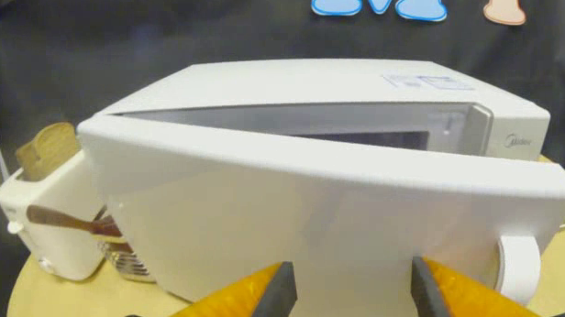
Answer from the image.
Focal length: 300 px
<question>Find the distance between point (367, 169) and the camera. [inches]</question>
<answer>5.1</answer>
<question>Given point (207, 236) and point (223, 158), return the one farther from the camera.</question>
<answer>point (207, 236)</answer>
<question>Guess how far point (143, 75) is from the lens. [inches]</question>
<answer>24.2</answer>
